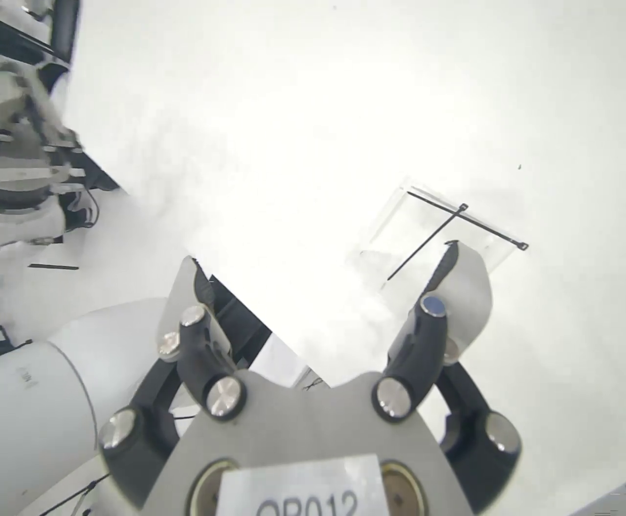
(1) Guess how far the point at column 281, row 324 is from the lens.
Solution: 28.6 centimeters.
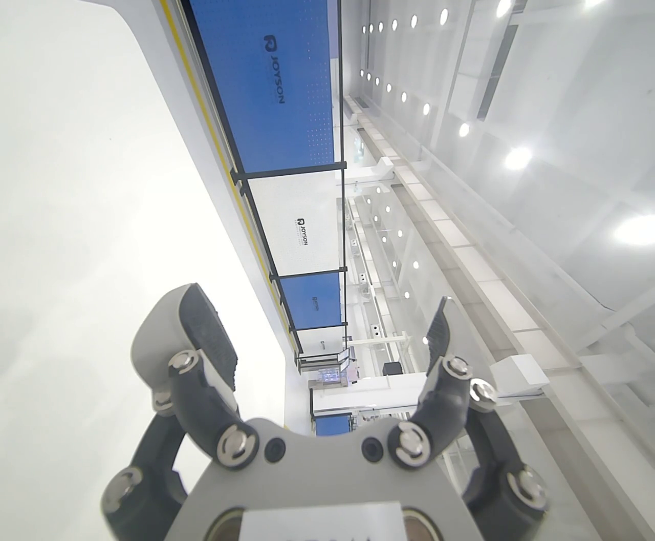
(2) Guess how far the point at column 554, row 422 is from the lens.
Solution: 284.2 centimeters.
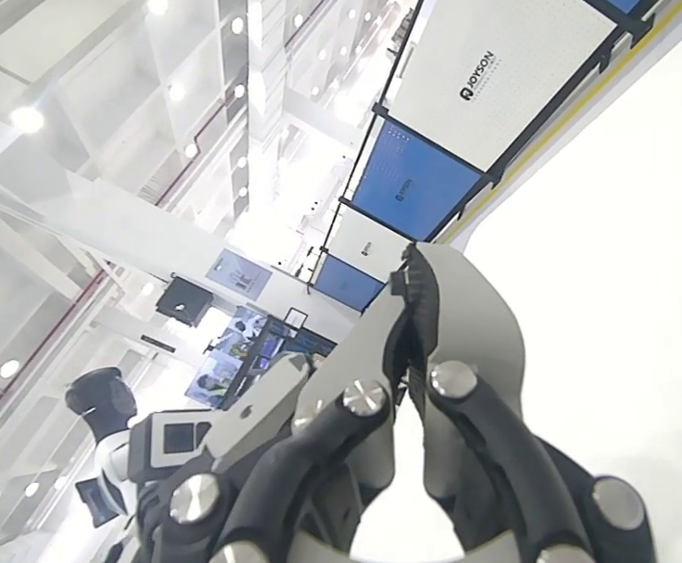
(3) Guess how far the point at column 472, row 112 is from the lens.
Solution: 271.7 centimeters.
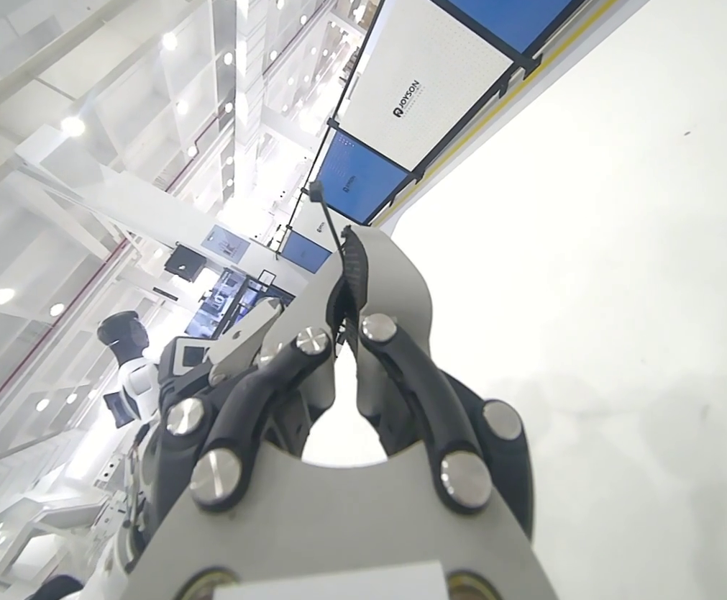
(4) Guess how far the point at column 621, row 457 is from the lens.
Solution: 17.5 centimeters.
